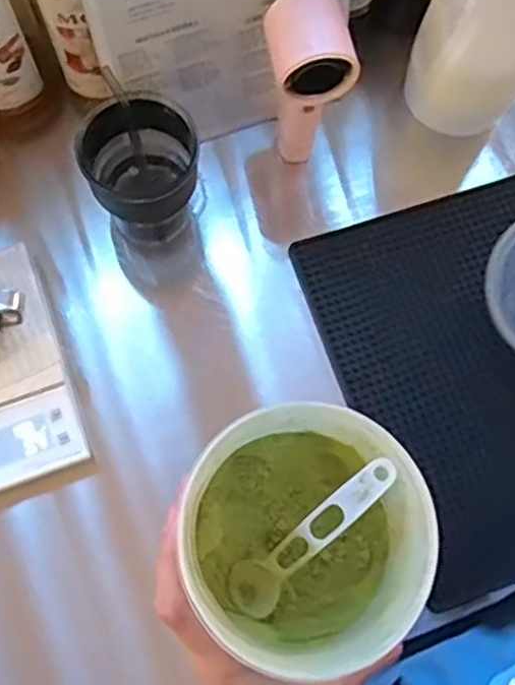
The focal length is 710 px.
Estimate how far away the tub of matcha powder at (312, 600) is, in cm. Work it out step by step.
Endpoints: (307, 402), (307, 683)
Physical span ≈ 16.1 cm
Span in pixels = 683 − 402 = 281 px
Depth = focal length × physical span / span in pixels = 710 × 16.1 / 281 = 40.7 cm
